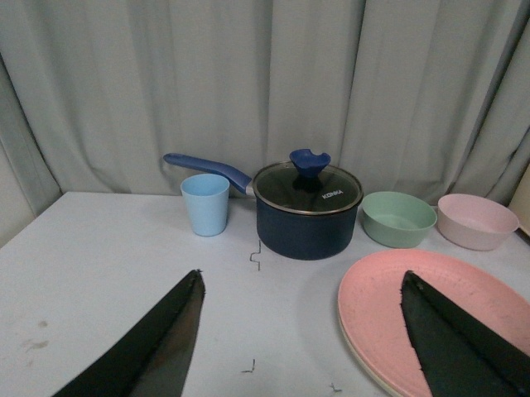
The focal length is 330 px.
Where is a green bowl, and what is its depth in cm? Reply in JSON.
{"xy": [398, 219], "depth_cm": 59.0}
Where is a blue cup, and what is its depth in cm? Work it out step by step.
Pixel: (204, 225)
Endpoints: (204, 174), (204, 236)
Size in the image = 236 - 174 = 62 px
Physical size ≈ 10.3 cm
Depth = focal length * physical size / size in the image = 330 * 10.3 / 62 = 54.8 cm
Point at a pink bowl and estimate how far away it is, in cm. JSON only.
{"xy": [462, 225], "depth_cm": 51.3}
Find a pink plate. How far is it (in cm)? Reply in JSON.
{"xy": [373, 322], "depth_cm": 38.7}
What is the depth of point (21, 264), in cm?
48.5
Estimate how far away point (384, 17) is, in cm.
44.5
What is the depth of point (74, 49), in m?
0.491
